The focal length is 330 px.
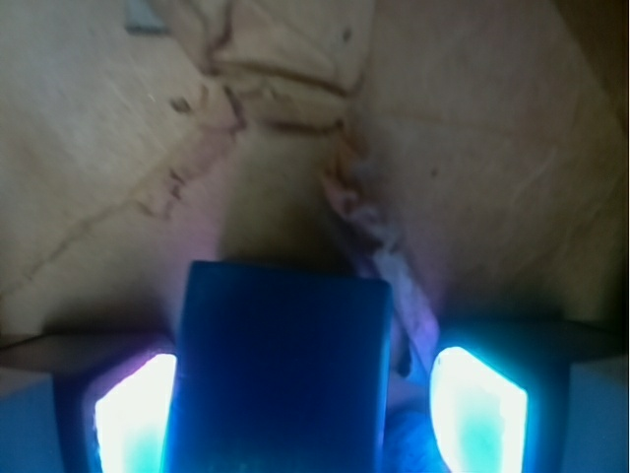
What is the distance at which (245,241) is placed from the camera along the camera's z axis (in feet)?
0.247

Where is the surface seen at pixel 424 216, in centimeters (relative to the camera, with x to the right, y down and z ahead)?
(2.8, -0.6, 7.3)

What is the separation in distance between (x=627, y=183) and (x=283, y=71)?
0.088m

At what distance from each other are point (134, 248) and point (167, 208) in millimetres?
13

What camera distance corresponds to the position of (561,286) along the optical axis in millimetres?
79

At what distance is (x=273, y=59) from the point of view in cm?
6.2

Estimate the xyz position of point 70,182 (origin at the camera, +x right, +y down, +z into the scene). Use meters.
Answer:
(-0.051, -0.013, 0.070)

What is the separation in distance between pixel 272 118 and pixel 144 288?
0.162 ft

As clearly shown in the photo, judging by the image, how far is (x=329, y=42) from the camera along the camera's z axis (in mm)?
61

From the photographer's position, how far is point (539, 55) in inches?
2.48

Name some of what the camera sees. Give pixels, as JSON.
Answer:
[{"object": "blue block", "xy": [286, 374]}]

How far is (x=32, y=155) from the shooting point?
66 mm

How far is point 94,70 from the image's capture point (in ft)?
0.204

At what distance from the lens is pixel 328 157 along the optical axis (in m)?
0.069

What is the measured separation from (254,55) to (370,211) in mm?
40
